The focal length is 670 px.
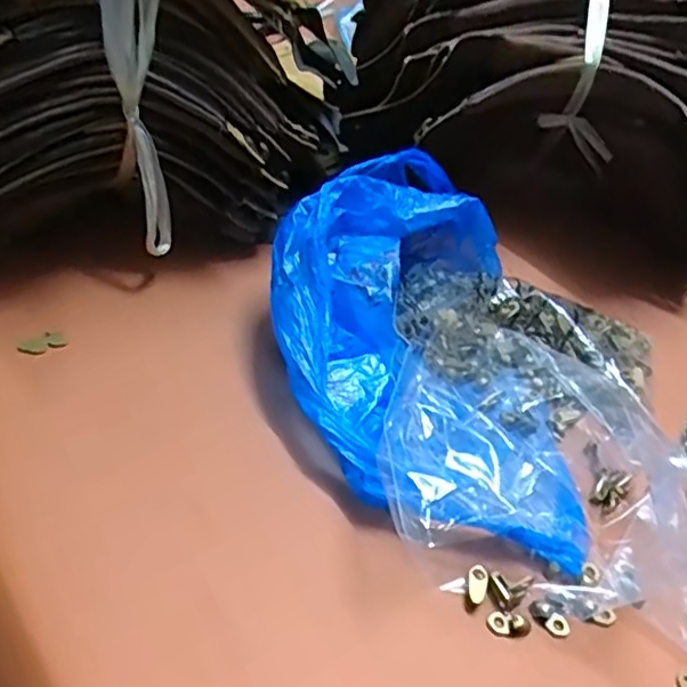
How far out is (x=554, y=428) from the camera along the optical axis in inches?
14.71

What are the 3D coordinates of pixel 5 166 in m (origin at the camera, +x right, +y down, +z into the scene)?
(-0.174, -0.091, 0.344)

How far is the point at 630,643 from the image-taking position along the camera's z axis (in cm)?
29.4

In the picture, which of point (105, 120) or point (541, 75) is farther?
point (541, 75)

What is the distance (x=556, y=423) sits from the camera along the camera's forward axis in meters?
0.38

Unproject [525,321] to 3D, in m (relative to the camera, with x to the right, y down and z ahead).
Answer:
(0.112, -0.014, 0.412)

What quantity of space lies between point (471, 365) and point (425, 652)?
171 millimetres

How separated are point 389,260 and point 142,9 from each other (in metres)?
0.18

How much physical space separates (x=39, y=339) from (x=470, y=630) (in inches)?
10.51

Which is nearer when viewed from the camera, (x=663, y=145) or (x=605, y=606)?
(x=605, y=606)

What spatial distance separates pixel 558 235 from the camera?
632 mm

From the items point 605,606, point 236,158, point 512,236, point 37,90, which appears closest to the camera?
point 605,606

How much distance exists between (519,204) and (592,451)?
33.6 centimetres

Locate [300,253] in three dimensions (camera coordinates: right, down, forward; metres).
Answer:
(-0.023, -0.048, 0.361)

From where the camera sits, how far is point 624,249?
0.52 meters

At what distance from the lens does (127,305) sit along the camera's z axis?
1.316 ft

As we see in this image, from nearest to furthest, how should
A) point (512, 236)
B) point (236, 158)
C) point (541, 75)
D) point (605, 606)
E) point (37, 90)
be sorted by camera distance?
point (605, 606) → point (37, 90) → point (236, 158) → point (541, 75) → point (512, 236)

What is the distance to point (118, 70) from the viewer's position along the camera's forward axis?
327mm

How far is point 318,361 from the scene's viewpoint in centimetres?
34.2

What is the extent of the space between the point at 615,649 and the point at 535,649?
3.7cm

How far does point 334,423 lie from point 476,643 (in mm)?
114

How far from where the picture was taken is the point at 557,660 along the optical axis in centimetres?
28.5

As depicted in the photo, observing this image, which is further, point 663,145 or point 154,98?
point 663,145
